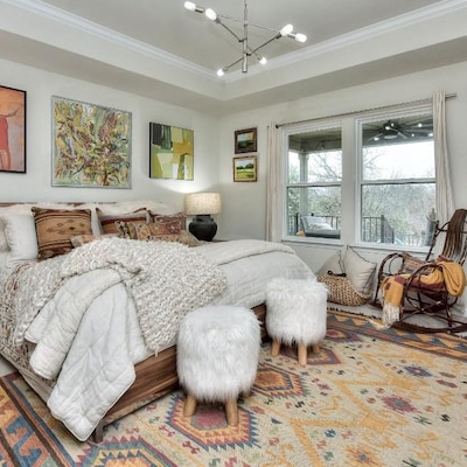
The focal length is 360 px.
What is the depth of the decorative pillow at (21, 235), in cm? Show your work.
Edges: (13, 210), (21, 259)
Physical size ≈ 39.5 cm
Size in pixels = √((21 - 13)² + (259 - 210)²) = 50 px
Depth = focal length × physical size / size in pixels = 360 × 39.5 / 50 = 284.4 cm
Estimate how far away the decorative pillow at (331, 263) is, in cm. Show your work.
Edges: (316, 272), (343, 272)
Physical size ≈ 31.6 cm
Size in pixels = 343 - 316 = 27 px
Depth = focal length × physical size / size in pixels = 360 × 31.6 / 27 = 421.3 cm
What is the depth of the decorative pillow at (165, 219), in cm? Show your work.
Edges: (150, 219), (187, 221)
Physical size ≈ 37.9 cm
Size in pixels = √((187 - 150)² + (221 - 219)²) = 37 px
Depth = focal length × physical size / size in pixels = 360 × 37.9 / 37 = 368.8 cm
